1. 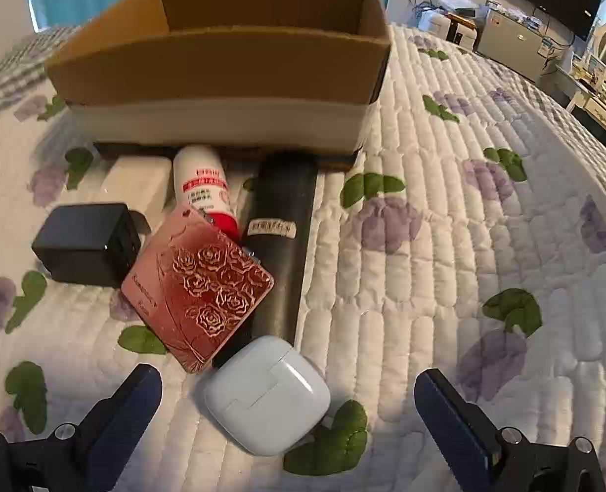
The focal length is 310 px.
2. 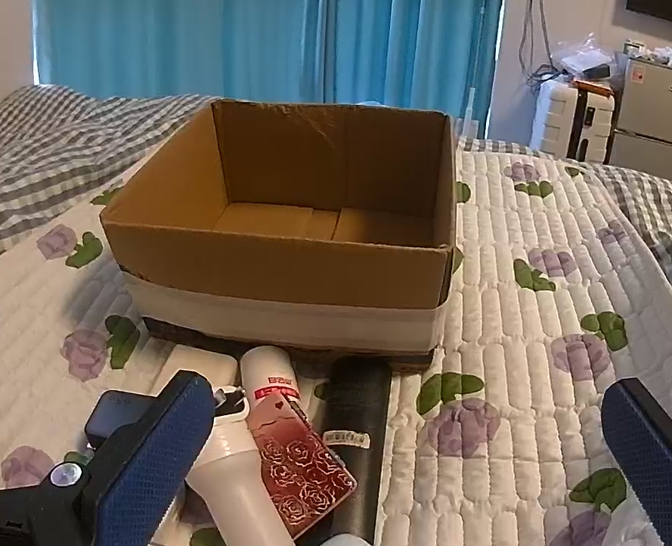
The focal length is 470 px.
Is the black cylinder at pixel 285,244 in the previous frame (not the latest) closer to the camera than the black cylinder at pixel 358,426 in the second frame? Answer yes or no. Yes.
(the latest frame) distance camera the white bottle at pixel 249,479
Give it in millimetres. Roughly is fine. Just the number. 210
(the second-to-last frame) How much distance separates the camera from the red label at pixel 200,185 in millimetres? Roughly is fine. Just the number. 177
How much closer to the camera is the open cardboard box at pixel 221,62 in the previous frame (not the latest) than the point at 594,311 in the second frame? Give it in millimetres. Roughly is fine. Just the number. 175
